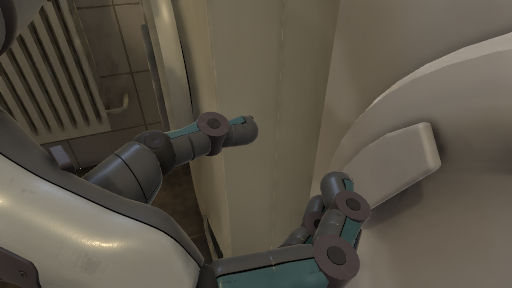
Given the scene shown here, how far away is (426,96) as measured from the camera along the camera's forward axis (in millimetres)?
179

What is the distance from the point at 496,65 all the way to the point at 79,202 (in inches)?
7.47

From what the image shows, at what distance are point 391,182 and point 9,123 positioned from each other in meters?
0.216

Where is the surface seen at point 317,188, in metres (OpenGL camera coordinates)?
(0.088, -0.063, -0.429)

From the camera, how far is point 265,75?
1.274ft

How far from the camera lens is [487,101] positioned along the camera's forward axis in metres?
0.144

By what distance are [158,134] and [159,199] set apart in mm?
845

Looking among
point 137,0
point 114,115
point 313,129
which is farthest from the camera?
point 114,115

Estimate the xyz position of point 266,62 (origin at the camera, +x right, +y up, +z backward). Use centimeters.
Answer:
(1.3, 10.2, -37.8)

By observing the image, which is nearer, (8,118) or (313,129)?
(8,118)

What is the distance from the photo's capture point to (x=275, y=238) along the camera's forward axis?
0.614m

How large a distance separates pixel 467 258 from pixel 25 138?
256mm

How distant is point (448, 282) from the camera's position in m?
0.212

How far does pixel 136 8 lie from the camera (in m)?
0.864

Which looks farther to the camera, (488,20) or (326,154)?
(326,154)

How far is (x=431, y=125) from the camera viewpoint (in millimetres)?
179

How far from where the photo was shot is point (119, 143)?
1.088 meters

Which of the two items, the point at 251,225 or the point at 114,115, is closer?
the point at 251,225

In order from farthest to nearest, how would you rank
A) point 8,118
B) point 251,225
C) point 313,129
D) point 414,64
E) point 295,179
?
point 251,225, point 295,179, point 313,129, point 414,64, point 8,118

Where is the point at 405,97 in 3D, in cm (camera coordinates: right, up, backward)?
(9.8, 3.0, -19.6)

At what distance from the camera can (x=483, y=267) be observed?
185 millimetres

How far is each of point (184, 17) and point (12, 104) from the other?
0.611 meters

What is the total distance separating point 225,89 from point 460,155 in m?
0.267
